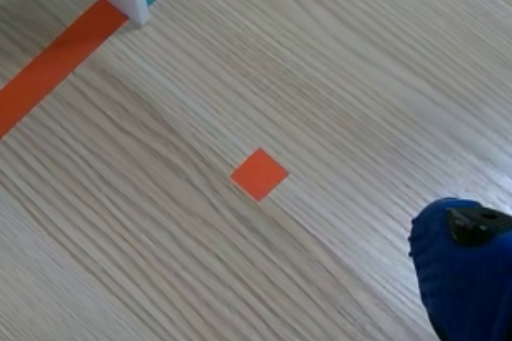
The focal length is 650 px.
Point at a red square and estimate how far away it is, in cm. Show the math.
Position in the image: (257, 175)
Endpoints: (244, 190), (274, 159)
Span in pixels = √((274 - 244)² + (190 - 159)²) = 43 px
True span ≈ 2.0 cm
Distance = focal length × true span / span in pixels = 650 × 2.0 / 43 = 30.2 cm
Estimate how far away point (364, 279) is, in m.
0.28
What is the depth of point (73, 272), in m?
0.29
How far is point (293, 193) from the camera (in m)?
0.30
